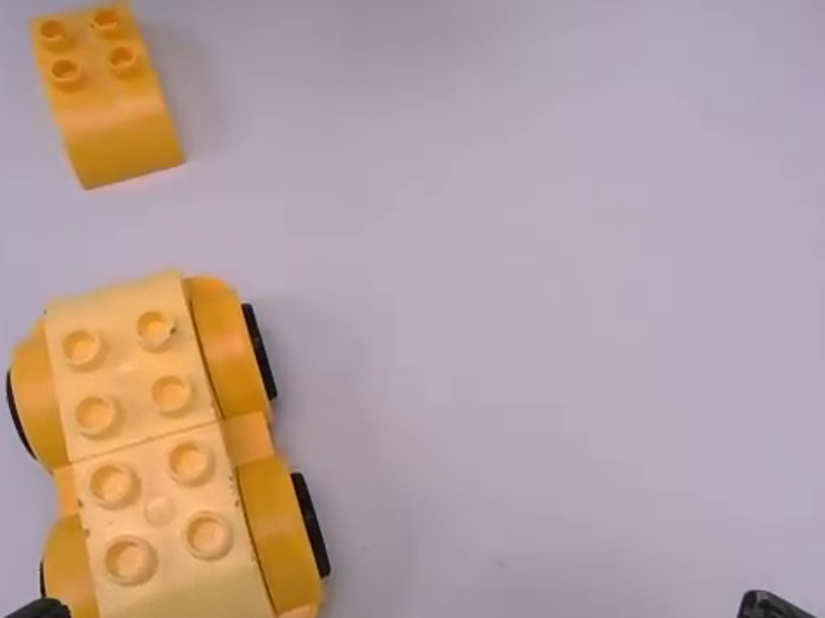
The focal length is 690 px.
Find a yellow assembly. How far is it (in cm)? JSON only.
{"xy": [188, 563], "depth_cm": 13.9}
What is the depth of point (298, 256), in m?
0.209
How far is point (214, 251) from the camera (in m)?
0.207
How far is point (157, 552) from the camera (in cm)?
13.9
